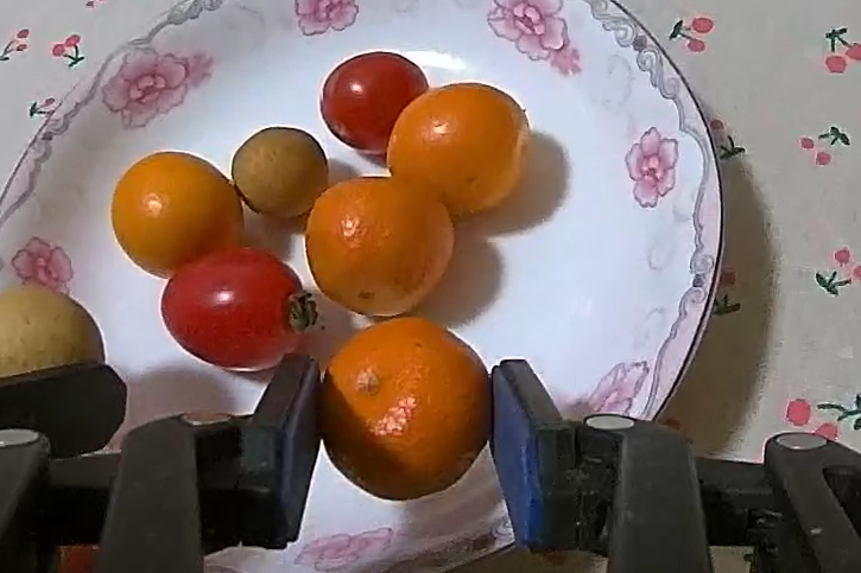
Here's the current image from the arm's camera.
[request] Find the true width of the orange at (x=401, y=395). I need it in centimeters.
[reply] 2.8 centimeters.
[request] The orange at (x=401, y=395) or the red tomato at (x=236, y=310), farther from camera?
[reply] The red tomato.
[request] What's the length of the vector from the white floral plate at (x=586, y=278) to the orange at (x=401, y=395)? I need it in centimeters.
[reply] 8.7 centimeters.
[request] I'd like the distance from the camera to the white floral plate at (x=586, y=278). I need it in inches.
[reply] 8.2 inches.
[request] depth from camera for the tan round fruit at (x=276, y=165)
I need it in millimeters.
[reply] 226 millimeters.
